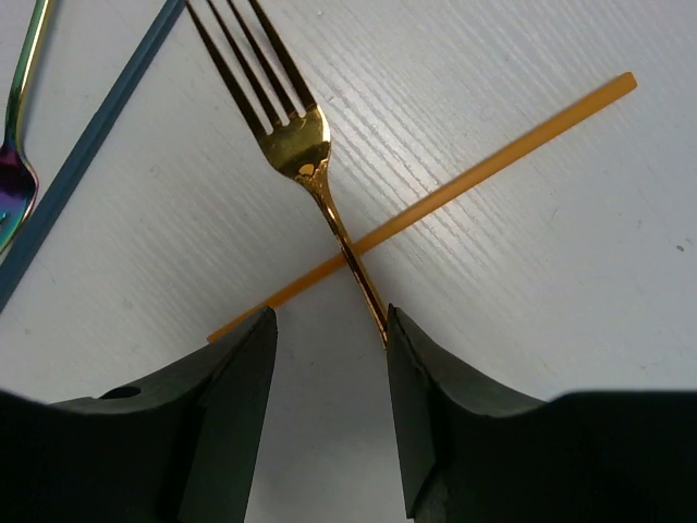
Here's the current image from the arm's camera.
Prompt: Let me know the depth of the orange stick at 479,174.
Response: Approximately 16.4 cm

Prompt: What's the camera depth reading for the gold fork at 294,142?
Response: Approximately 16.2 cm

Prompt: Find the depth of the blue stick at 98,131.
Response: Approximately 16.0 cm

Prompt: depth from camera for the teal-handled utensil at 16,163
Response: Approximately 16.1 cm

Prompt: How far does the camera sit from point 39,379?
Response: Approximately 17.7 cm

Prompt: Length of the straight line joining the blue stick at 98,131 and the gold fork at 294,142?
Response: Approximately 7.5 cm

